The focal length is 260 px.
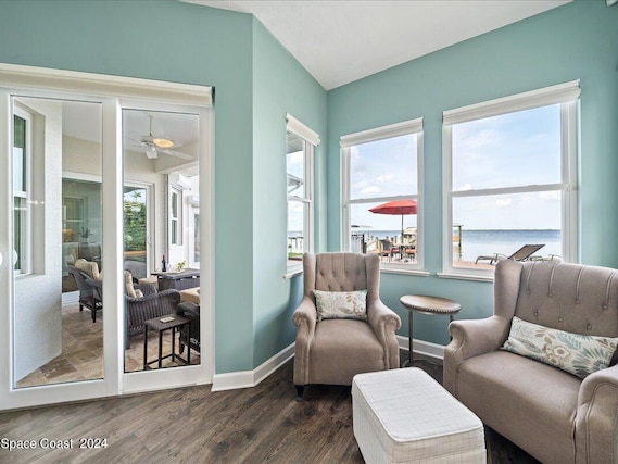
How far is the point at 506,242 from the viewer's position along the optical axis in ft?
7.78

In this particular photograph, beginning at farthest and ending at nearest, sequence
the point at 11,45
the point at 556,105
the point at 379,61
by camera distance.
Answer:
1. the point at 379,61
2. the point at 556,105
3. the point at 11,45

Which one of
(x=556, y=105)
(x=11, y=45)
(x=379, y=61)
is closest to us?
(x=11, y=45)

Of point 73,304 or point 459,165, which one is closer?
point 73,304

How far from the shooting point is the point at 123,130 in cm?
198

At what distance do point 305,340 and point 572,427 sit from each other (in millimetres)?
1410

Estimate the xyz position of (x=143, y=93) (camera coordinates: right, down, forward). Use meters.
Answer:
(-1.22, -1.02, 1.89)

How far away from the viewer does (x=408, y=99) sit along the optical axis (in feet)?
9.07

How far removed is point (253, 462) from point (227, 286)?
1.12 meters

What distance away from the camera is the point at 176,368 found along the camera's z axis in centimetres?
205

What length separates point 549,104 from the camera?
2.15 m

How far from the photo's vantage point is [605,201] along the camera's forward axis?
1975 millimetres

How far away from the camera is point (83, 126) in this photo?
6.27 ft

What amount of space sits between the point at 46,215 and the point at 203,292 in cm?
128

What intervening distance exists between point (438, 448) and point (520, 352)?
1011 millimetres

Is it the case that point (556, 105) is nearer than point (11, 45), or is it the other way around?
point (11, 45)

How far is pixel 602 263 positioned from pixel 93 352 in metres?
3.86

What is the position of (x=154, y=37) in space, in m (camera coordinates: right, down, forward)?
(-1.16, -1.46, 1.94)

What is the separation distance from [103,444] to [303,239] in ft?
7.47

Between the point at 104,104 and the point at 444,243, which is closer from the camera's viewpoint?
the point at 104,104

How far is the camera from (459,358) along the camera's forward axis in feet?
5.49

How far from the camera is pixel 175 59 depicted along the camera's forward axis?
6.51 ft

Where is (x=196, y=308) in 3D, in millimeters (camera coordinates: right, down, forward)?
(-949, 636, 2165)
